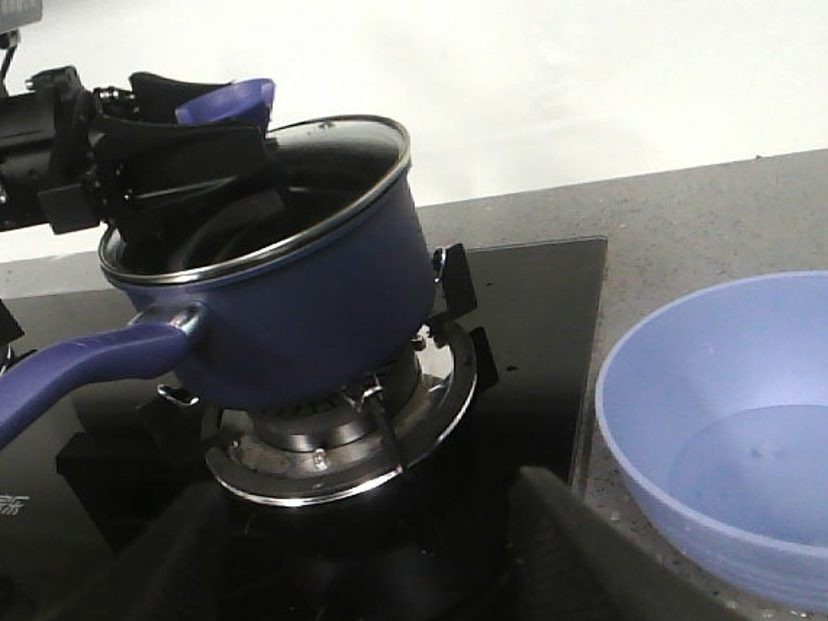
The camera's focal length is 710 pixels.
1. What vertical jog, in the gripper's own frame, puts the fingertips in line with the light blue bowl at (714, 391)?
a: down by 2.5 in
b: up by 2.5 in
a
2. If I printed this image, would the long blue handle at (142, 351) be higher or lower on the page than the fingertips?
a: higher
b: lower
a
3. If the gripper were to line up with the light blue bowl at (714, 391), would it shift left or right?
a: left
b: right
b
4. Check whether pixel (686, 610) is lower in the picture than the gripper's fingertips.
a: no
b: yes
b
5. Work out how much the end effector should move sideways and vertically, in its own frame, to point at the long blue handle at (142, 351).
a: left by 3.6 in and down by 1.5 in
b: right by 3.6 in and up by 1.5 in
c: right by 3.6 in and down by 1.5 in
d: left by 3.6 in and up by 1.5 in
a
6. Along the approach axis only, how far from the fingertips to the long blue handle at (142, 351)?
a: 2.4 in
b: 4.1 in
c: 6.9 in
c
